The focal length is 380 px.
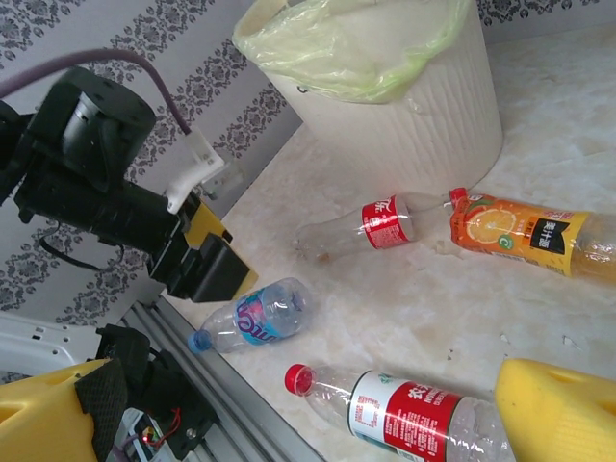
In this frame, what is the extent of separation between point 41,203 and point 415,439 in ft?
1.131

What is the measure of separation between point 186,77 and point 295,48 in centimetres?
50.9

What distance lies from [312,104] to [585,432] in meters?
0.401

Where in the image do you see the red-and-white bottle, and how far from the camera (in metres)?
[404,415], 0.307 metres

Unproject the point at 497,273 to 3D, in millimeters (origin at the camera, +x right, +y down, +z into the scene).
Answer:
(204, 42, 406)

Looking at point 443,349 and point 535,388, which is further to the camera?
point 443,349

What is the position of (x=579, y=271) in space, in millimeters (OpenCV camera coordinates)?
(238, 32, 329)

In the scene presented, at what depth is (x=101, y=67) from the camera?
0.681 m

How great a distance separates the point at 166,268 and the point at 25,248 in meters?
0.501

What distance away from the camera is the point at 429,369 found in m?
0.383

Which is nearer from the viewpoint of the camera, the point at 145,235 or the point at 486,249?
the point at 145,235

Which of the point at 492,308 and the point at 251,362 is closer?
the point at 492,308

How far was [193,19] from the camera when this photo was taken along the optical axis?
0.761 metres

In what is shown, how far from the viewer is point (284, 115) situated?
0.942 metres

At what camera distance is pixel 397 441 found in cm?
30.5

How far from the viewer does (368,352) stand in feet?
1.423

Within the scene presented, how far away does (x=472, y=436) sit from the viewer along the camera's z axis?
27.9 cm

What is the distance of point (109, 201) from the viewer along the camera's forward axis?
0.314 meters
